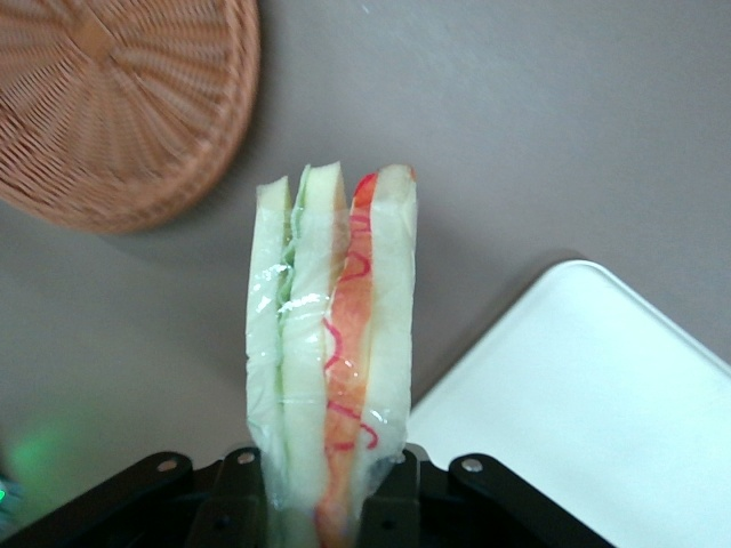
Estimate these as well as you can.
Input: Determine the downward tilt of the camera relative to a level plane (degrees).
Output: 70°.
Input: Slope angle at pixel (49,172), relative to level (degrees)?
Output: 50°.
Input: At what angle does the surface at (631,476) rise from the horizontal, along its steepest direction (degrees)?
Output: 1°.
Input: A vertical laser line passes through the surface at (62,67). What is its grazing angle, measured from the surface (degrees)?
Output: 89°.
